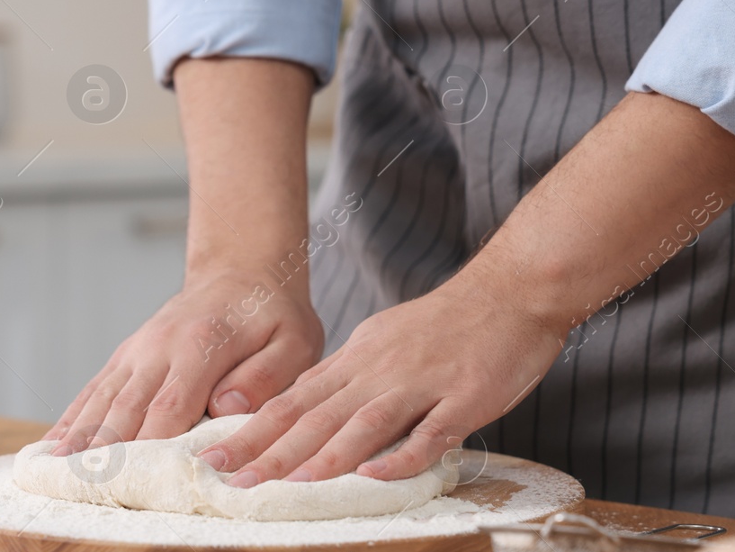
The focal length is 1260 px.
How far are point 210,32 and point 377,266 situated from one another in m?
0.26

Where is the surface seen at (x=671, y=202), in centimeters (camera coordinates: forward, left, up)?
(79, -19, 5)

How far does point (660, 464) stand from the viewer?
3.28ft

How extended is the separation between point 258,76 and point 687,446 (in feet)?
1.49

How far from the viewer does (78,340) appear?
7.97 feet

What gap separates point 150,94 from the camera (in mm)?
3161

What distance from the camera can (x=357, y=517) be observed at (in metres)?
0.72

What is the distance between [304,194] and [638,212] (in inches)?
12.7

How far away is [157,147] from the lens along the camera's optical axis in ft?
9.74

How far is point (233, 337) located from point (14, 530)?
0.90ft

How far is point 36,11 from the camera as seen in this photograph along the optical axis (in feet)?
9.68

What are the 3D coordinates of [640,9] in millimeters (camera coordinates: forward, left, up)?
(976, -207, 203)

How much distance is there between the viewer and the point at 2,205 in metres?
2.29

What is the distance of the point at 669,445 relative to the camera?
3.26 ft

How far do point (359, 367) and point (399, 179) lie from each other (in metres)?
0.37

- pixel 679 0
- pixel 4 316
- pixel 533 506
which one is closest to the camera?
pixel 533 506

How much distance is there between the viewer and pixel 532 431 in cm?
104

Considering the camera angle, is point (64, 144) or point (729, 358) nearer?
point (729, 358)

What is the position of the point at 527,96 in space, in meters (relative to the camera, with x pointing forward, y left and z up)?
(1.03, -0.13, 0.14)

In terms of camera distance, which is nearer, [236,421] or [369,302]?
[236,421]

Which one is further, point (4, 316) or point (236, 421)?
point (4, 316)

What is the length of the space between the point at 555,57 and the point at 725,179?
0.85ft

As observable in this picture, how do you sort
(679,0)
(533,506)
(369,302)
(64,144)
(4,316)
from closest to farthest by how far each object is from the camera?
(533,506), (679,0), (369,302), (4,316), (64,144)
